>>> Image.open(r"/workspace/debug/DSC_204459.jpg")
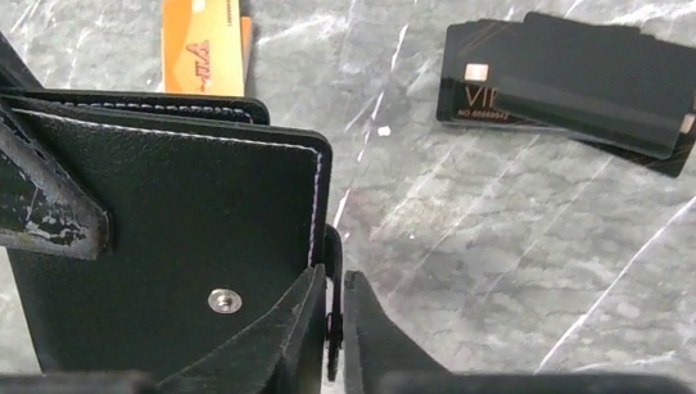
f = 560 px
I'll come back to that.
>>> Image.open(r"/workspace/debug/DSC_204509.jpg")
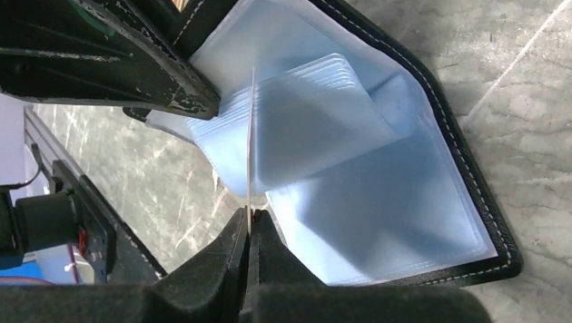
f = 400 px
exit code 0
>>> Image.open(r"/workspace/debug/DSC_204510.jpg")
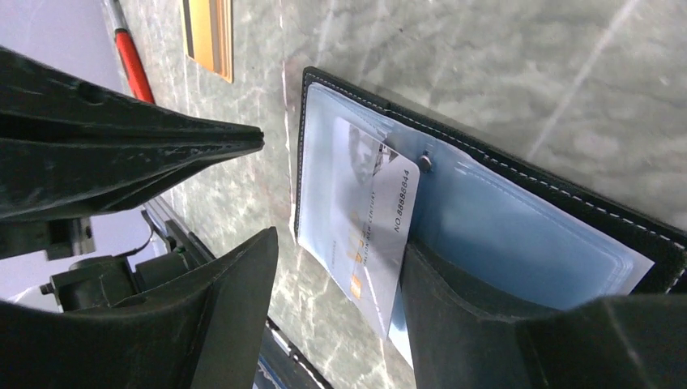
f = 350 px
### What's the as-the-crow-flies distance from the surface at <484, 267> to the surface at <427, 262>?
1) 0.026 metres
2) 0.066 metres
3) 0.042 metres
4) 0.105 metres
1

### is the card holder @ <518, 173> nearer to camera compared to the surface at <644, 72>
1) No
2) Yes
1

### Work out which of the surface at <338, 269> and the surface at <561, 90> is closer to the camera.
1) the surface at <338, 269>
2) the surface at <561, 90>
2

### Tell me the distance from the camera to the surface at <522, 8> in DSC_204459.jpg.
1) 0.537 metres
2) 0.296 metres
2

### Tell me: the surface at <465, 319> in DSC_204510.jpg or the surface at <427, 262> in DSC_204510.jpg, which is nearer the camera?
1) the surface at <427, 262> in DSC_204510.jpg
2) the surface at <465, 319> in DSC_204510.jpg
2

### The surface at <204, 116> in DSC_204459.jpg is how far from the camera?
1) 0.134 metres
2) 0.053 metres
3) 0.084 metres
1

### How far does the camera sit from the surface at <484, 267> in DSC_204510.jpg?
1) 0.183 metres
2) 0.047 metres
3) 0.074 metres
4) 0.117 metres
4

